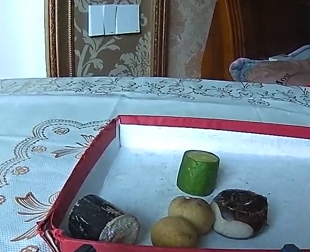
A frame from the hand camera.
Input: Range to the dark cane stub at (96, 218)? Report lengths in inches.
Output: approximately 7.9 in
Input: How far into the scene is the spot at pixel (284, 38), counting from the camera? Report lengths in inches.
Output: approximately 58.5 in
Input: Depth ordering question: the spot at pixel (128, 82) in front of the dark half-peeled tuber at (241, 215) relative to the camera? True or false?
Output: false
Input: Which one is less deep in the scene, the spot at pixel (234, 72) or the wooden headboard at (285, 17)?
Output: the spot at pixel (234, 72)
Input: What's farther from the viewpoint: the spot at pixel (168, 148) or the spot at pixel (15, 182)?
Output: the spot at pixel (168, 148)
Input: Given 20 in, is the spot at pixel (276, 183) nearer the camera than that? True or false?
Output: true
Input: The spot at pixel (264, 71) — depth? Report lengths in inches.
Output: approximately 45.5 in
